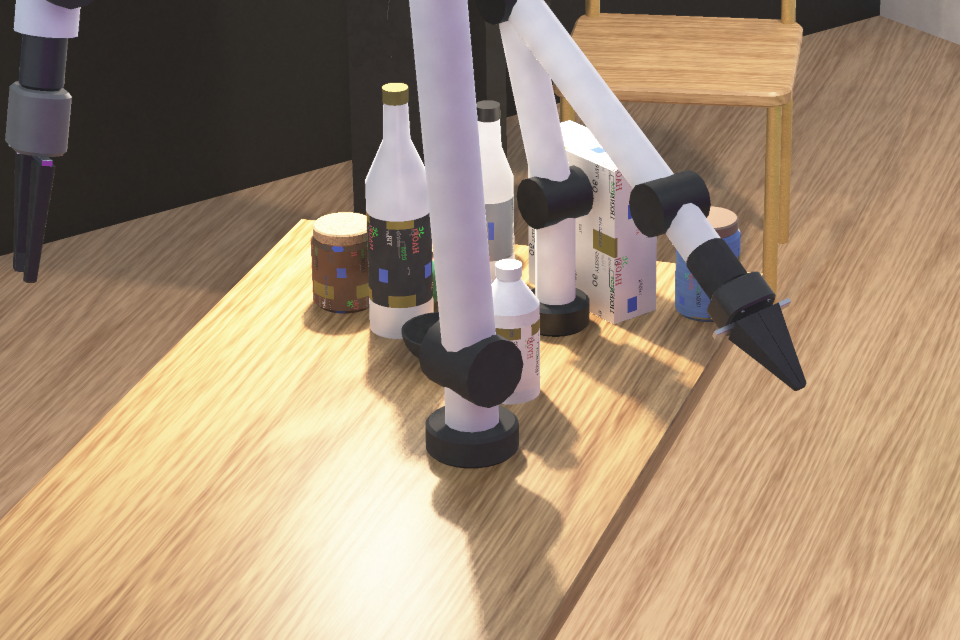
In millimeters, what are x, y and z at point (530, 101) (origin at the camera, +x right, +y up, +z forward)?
(58, 252, 3459)

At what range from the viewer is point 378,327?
3.540 meters

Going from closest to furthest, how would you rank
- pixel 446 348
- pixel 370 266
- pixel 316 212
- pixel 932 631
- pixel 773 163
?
pixel 446 348, pixel 370 266, pixel 932 631, pixel 773 163, pixel 316 212

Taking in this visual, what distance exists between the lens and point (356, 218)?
3605 millimetres

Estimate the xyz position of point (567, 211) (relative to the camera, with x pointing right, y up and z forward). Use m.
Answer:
(0.101, 0.126, 3.478)

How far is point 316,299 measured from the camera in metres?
3.610

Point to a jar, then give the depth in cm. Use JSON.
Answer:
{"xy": [340, 263], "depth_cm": 356.9}

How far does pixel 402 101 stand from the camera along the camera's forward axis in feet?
11.278

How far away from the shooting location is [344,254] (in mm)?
3564

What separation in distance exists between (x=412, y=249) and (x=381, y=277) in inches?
2.05

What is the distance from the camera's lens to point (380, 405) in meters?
3.374

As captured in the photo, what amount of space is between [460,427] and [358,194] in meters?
2.441

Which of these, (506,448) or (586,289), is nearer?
(506,448)

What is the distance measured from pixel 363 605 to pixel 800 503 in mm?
2121

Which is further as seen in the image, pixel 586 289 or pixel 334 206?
pixel 334 206

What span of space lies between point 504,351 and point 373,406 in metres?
0.236

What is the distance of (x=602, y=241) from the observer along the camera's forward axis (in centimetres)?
353.6

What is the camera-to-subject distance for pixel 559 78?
338.7 centimetres
